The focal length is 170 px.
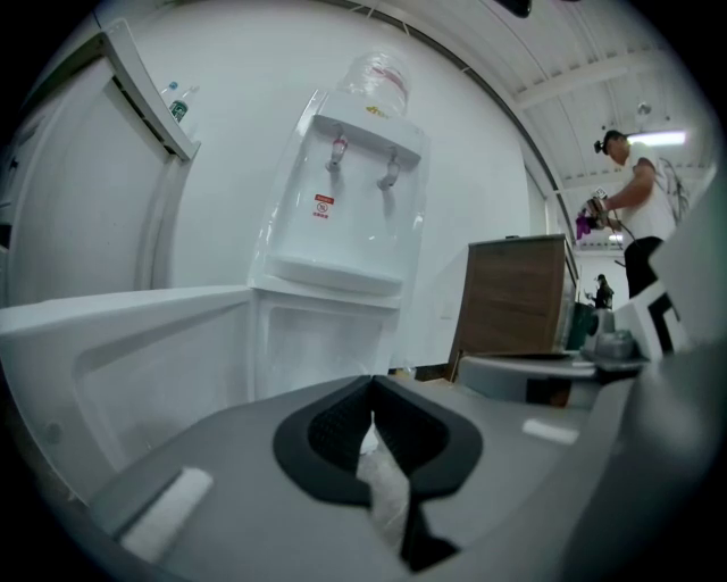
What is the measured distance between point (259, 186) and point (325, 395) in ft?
1.983

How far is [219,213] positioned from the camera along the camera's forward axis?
0.399 m

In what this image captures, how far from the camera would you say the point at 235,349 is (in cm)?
22.1

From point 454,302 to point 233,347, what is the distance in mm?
874

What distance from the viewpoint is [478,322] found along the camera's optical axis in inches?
28.40

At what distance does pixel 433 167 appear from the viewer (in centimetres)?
69.4

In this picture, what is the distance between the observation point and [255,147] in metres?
0.406

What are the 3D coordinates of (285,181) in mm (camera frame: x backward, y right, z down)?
(-239, -132, -181)

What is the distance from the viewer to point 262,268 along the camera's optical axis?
0.790 ft

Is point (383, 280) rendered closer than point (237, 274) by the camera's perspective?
Yes

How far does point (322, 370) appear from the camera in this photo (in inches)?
14.05

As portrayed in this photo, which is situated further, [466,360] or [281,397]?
[466,360]

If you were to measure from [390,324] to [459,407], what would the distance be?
1.005 feet

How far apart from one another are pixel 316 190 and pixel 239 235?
325 mm

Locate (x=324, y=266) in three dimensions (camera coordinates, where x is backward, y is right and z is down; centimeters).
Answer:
(-24.5, -6.0, -3.6)

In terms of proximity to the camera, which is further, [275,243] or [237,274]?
[237,274]

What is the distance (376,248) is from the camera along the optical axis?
331 mm

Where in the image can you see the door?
(125, 352)
